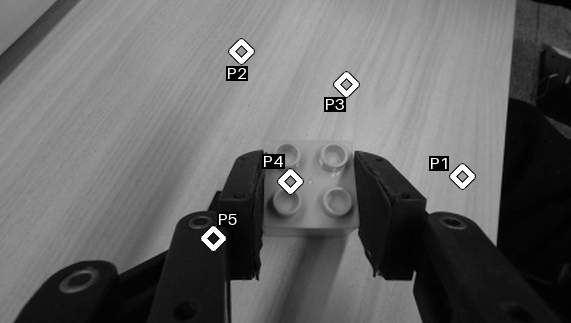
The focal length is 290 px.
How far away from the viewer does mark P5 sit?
roughly 2.5 in
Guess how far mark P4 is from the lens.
roughly 3.8 in
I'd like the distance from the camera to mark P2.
roughly 5.7 in
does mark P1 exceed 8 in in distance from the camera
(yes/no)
no
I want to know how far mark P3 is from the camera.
roughly 5.7 in
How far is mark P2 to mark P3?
roughly 2.1 in
